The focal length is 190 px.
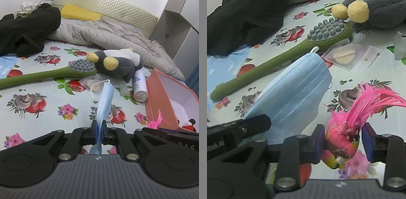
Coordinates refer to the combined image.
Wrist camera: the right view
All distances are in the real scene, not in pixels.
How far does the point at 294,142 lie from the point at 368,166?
208mm

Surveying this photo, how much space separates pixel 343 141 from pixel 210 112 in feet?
1.426

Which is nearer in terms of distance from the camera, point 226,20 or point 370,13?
point 370,13

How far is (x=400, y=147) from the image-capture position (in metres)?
0.079

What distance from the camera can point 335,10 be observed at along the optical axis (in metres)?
0.450

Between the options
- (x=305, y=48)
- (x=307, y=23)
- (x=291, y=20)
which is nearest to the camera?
(x=305, y=48)

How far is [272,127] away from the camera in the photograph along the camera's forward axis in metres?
0.230

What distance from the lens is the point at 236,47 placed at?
0.687 meters

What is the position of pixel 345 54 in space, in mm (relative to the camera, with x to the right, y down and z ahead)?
(90, -106, 420)

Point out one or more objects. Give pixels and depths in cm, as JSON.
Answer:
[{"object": "bed", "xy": [385, 76], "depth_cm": 35.0}, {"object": "pink feathered toy bird", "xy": [346, 131], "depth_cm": 13.8}]

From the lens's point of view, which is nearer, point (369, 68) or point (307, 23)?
point (369, 68)

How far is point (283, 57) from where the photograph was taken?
49.5 cm

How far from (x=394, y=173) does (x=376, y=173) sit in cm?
21.5

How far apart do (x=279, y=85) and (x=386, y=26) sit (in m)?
0.314

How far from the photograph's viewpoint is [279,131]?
0.238 metres

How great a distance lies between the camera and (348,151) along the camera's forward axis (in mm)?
132

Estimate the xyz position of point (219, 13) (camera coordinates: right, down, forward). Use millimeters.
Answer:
(-391, -350, 686)

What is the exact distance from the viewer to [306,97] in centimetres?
25.5
